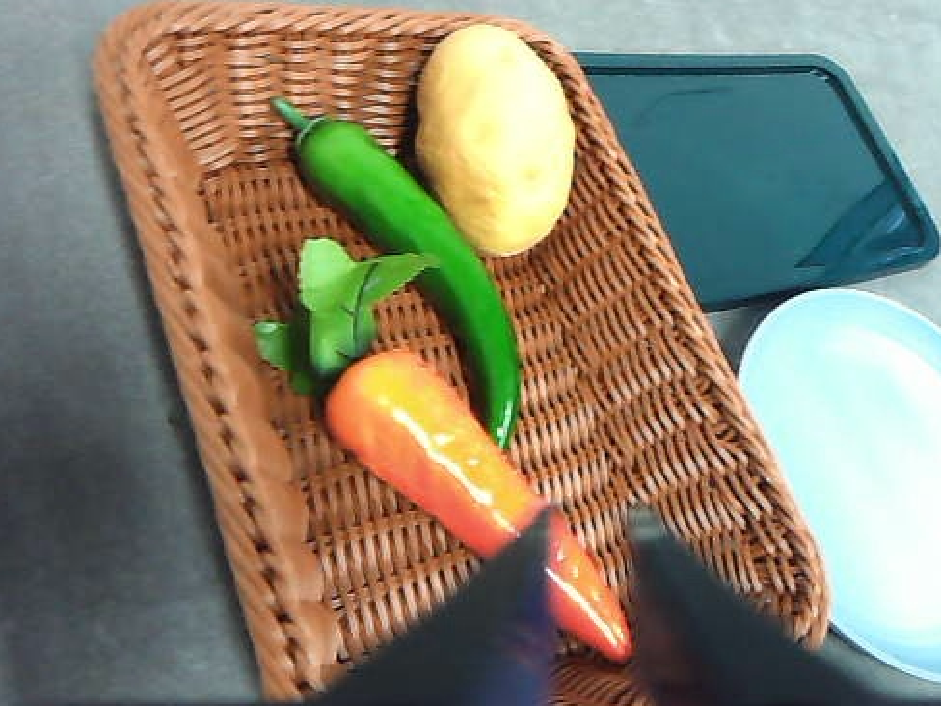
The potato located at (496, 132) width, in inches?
2.6 in

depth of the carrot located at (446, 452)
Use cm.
29.5 cm

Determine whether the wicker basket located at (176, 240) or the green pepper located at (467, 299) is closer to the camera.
the wicker basket

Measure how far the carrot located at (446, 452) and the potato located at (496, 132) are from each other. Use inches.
5.0 in

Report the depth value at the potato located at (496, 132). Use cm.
33.6 cm

